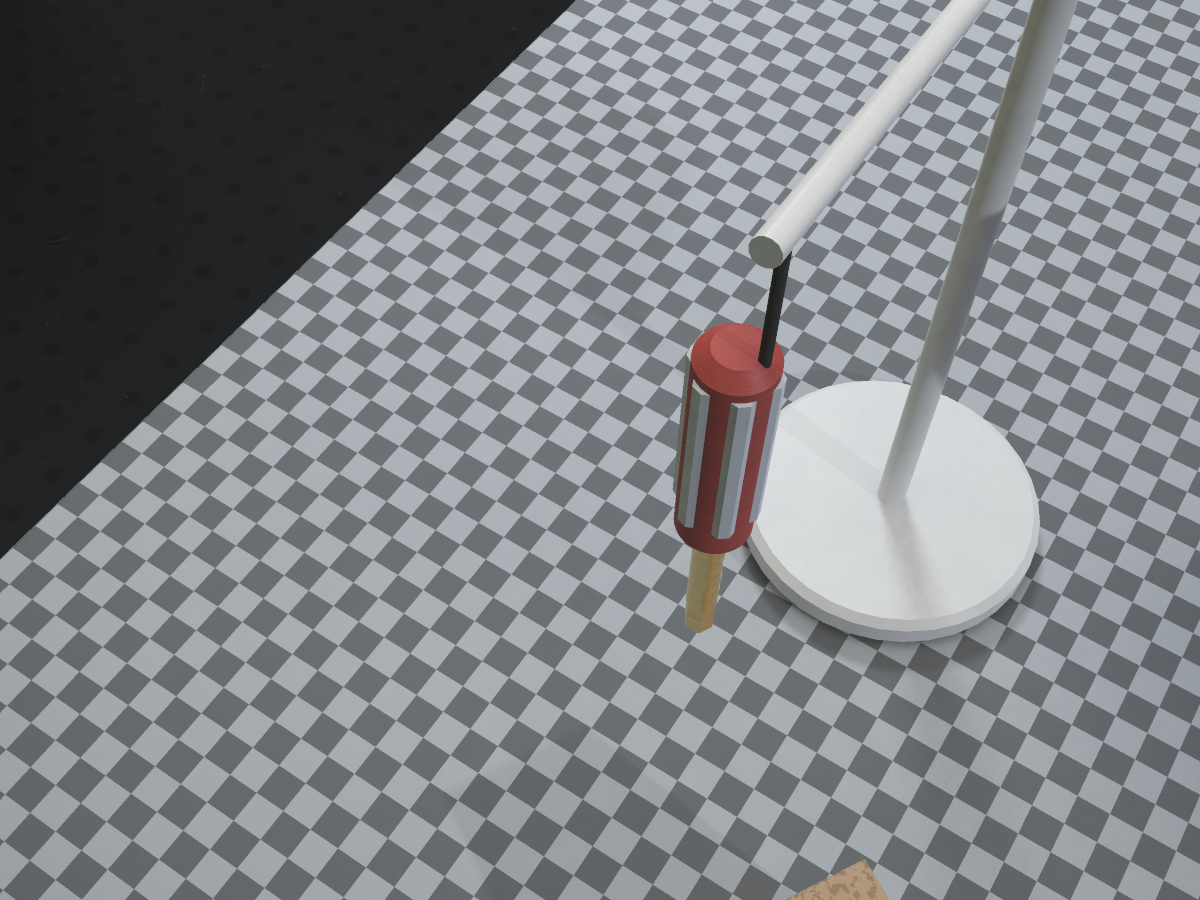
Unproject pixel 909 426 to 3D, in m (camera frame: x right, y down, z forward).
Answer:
(0.106, -0.008, 0.497)

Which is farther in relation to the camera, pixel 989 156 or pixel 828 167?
pixel 989 156

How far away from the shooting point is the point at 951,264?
43.4 cm

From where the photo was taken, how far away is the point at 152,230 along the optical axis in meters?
1.673

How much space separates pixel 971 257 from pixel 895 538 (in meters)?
0.137

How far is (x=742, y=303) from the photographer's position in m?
0.610

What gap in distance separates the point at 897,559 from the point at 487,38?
1.488 meters

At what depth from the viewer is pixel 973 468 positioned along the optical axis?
21.54 inches

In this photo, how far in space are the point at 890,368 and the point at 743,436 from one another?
0.360 metres

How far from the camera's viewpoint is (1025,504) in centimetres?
53.8

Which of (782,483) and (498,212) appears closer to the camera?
(782,483)

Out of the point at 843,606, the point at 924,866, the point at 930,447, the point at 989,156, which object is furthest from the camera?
the point at 930,447

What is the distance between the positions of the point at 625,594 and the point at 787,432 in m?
0.090

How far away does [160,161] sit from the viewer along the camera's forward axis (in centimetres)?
173.7

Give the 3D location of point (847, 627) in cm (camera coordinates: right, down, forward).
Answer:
(8.8, 6.3, 51.6)

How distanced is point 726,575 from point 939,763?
10.1 cm

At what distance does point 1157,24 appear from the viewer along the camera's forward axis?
71.8 cm

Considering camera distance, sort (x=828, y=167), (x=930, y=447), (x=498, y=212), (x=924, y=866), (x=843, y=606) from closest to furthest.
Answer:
(x=828, y=167), (x=924, y=866), (x=843, y=606), (x=930, y=447), (x=498, y=212)

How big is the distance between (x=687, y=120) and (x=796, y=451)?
0.657ft

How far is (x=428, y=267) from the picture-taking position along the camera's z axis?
0.619 m

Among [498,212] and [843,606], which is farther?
[498,212]

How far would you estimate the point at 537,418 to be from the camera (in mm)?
575

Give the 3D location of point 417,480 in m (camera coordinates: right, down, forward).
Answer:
(-0.070, 0.012, 0.557)
